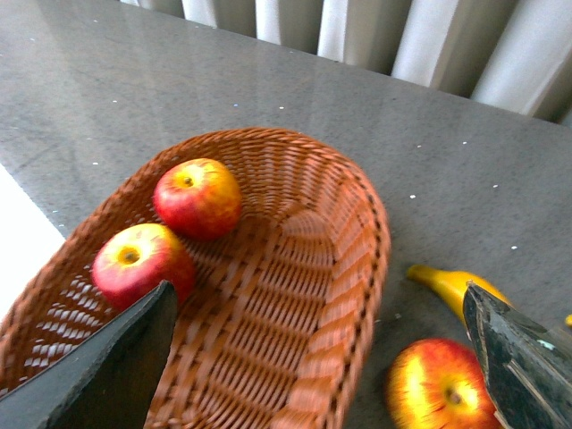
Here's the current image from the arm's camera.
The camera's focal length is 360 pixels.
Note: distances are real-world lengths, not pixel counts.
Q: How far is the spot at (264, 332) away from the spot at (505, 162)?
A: 0.369 m
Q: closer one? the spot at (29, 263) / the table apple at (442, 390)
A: the table apple at (442, 390)
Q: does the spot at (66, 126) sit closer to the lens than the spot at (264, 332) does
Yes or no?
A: no
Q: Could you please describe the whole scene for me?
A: A brown woven basket with two red and yellow apples in it sits on a grey speckled surface. Another apple and a yellow, banana-like object lie outside the basket on the right. Dark gripper fingers reach in from the lower edges, and pale, curtain-like folds are visible at the back.
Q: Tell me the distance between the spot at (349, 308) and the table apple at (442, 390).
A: 0.076 m
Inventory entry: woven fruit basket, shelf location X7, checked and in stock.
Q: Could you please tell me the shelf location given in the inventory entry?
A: The shelf location is X7.
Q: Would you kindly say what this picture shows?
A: The picture shows a gripper's view of a woven basket and some fruit on a grey speckled surface.
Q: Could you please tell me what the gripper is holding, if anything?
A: It doesn't appear to hold anything.
